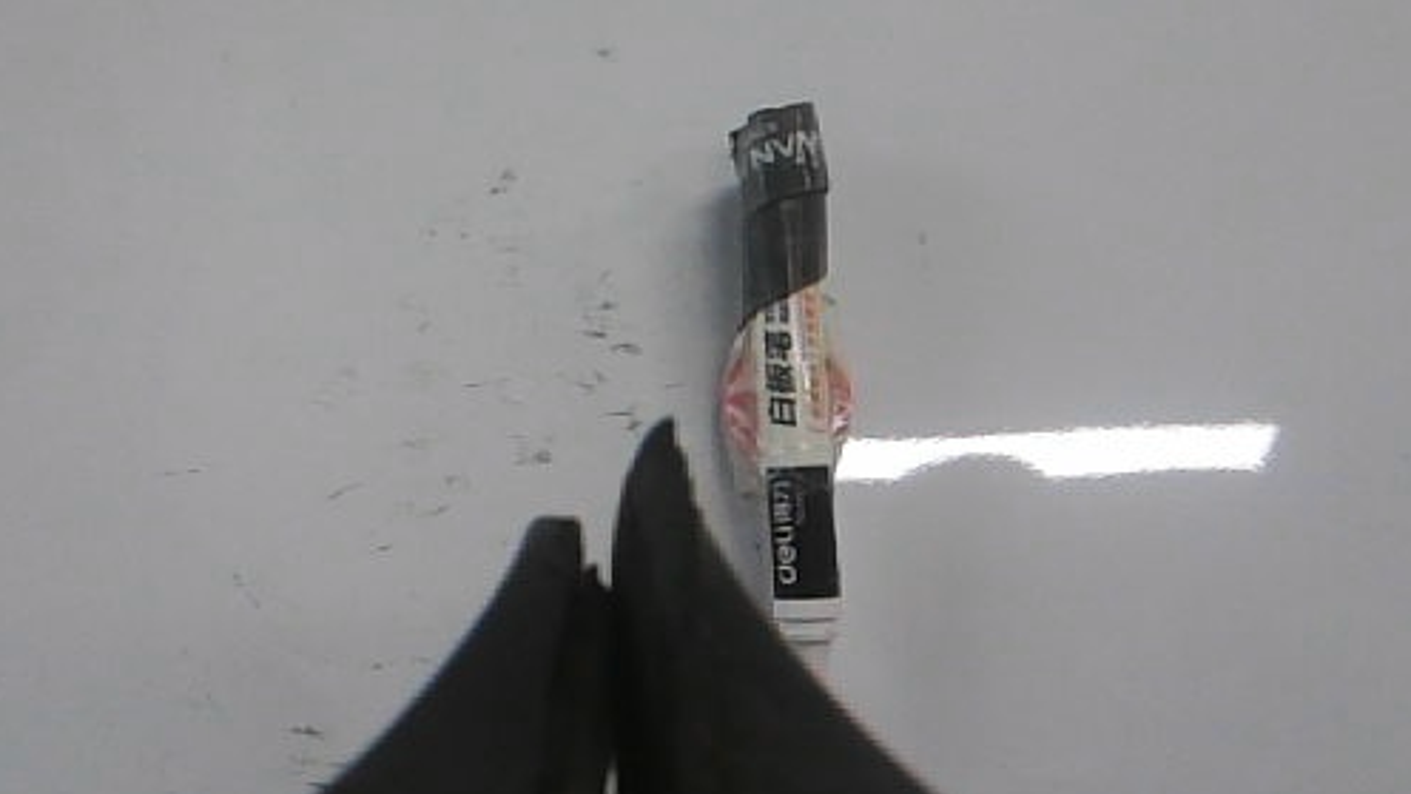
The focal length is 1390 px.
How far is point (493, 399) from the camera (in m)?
0.33
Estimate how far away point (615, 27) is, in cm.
34.4
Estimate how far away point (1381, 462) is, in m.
0.32
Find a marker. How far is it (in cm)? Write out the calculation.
Pixel: (786, 399)
Endpoints: (723, 384), (849, 384)
Size in the image = 849 - 723 = 126 px
Actual size ~ 2.8 cm
Distance = focal length * actual size / size in the image = 1390 * 2.8 / 126 = 30.9 cm
